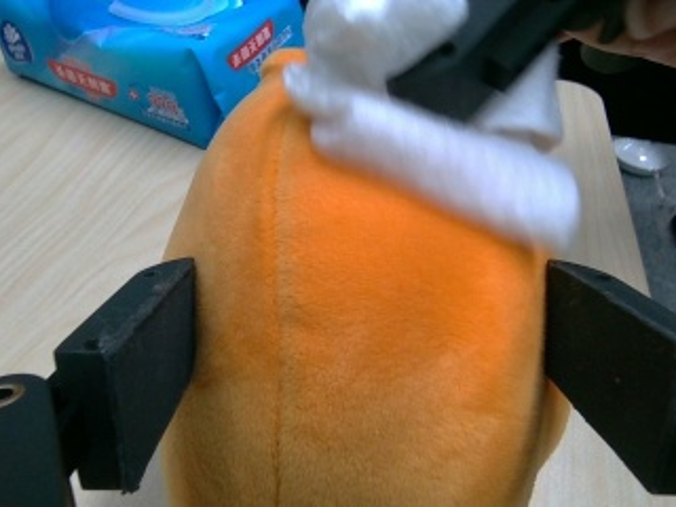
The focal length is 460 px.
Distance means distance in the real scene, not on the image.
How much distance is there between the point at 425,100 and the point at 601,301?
0.047 meters

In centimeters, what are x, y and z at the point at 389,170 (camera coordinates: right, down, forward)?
(1.0, -1.6, 9.0)

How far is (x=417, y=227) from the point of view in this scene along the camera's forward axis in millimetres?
90

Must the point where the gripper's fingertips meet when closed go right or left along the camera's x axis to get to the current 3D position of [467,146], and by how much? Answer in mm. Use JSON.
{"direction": "right", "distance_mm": 18}

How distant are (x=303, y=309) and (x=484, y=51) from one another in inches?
2.26

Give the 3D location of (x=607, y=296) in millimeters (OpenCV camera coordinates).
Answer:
(44, 7, 76)

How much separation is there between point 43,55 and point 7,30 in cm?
3.3

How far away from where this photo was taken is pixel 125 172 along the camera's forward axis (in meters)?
0.266

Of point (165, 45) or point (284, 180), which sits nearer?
point (284, 180)

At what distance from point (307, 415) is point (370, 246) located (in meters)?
0.033

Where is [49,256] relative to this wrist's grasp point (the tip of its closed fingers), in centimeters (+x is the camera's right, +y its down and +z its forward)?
(-14.7, -0.6, 10.5)

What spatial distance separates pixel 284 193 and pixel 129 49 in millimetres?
223

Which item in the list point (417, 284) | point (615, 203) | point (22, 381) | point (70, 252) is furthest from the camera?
point (615, 203)

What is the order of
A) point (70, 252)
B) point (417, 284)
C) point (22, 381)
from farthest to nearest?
point (70, 252), point (417, 284), point (22, 381)

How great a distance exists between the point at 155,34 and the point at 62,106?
106 millimetres

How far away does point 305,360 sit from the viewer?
0.075 m

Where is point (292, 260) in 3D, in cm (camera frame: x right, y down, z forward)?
(-0.8, 0.1, 7.6)

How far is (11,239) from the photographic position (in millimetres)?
224

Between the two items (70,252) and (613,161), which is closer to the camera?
(70,252)

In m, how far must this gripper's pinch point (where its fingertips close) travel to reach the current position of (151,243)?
0.153

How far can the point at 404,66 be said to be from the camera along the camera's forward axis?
3.16 inches

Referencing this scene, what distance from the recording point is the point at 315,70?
0.276 feet

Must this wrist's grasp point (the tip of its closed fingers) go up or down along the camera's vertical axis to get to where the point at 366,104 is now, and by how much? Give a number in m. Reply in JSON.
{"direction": "up", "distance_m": 0.035}

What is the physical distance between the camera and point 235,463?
0.258 feet

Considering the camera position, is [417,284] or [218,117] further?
[218,117]

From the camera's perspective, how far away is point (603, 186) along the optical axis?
28.4cm

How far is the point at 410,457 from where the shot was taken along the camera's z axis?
0.244 ft
